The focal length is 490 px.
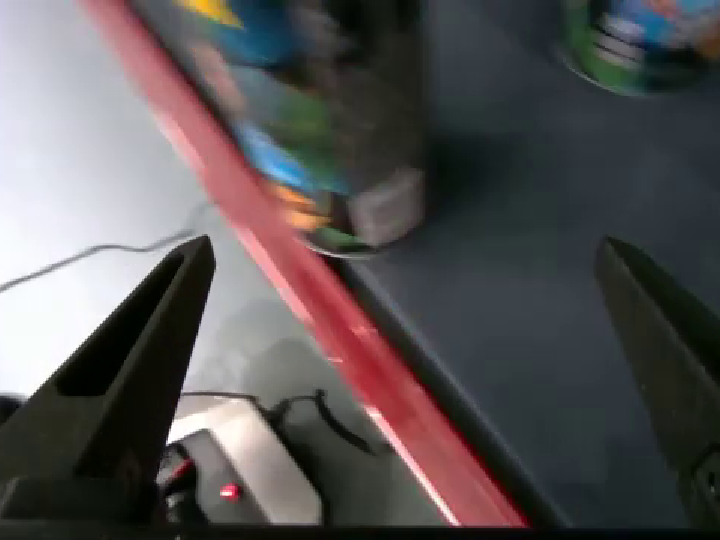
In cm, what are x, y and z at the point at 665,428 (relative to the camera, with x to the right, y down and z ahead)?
(5.7, 2.9, 9.1)

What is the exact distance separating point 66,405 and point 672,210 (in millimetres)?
206

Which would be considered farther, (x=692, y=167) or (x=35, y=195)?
(x=35, y=195)

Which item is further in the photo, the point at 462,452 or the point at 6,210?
the point at 6,210

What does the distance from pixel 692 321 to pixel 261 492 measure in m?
0.89

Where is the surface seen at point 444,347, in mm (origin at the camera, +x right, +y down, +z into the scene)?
(31, 28, 180)

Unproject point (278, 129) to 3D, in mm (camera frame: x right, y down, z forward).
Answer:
(-23, -39, 138)

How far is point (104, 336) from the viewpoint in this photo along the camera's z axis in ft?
0.29

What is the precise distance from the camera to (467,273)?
19.1 centimetres

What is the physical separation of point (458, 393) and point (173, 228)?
1.13 m

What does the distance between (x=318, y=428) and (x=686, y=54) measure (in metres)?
0.95

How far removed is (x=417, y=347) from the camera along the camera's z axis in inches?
7.20

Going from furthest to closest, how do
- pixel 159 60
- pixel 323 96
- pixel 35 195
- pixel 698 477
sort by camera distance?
pixel 35 195
pixel 159 60
pixel 323 96
pixel 698 477

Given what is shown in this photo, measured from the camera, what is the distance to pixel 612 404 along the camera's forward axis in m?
0.17

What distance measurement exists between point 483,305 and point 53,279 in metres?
1.28

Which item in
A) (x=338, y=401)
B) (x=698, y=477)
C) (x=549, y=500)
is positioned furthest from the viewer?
(x=338, y=401)

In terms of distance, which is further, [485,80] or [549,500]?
[485,80]

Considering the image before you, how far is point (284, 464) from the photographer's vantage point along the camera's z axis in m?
0.86

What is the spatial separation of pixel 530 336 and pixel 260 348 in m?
0.98

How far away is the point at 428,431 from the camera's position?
7.10 inches

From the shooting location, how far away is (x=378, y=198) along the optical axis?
0.17 meters

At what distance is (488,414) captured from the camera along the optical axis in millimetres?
169

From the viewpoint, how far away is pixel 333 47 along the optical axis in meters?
0.12
